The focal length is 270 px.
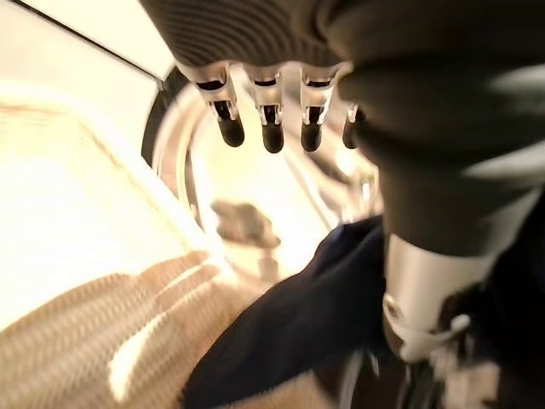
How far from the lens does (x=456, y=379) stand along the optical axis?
12.6 cm

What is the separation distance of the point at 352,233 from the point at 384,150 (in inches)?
3.75

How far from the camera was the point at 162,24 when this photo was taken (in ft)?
0.24

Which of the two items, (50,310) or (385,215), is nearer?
(385,215)

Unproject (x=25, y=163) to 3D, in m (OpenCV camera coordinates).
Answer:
(-0.214, -0.048, 0.225)

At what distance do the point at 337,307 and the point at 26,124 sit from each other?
0.28 metres

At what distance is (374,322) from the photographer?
130 millimetres

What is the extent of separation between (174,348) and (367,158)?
21.4 cm

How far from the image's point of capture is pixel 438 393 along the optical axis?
141 millimetres

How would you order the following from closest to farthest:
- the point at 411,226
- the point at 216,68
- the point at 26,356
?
1. the point at 411,226
2. the point at 216,68
3. the point at 26,356

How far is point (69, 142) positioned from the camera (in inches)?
9.31

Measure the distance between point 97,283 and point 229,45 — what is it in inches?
8.46

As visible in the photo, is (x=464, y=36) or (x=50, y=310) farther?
(x=50, y=310)

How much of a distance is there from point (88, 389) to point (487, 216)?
0.23 metres

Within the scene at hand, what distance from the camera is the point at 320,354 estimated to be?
136mm

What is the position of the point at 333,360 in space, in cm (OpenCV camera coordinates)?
(2.7, 7.0, 13.3)

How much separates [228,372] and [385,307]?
0.11 meters

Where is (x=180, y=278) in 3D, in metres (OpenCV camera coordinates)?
(-0.085, 0.051, 0.232)

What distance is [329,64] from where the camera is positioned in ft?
0.25

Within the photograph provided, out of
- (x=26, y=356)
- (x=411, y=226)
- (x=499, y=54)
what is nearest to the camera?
(x=499, y=54)

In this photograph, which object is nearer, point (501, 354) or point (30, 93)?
point (501, 354)

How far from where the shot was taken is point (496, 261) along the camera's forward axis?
0.09 metres

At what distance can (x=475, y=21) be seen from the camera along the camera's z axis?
40 millimetres
